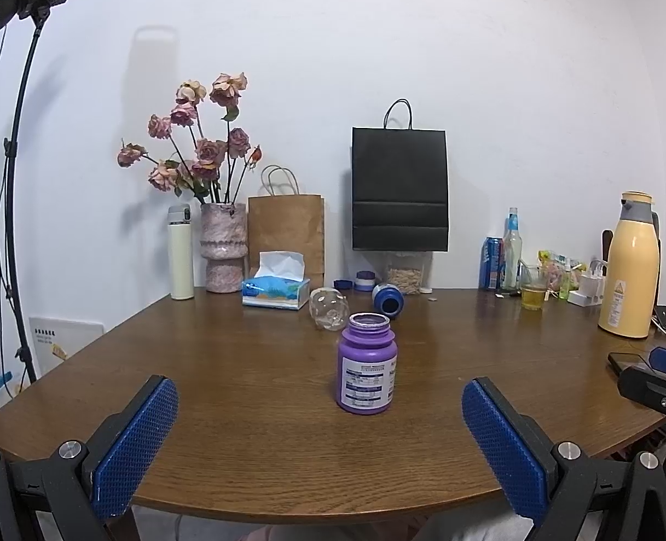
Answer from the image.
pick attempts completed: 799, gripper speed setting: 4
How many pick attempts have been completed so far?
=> 799 pick attempts have been completed.
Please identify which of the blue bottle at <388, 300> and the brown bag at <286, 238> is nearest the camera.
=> The blue bottle
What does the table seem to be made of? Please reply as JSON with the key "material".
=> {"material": "wood"}
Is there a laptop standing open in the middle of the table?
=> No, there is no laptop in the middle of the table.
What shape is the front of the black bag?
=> The front of the black bag is rectangular.
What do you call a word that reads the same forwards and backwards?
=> A palindrome
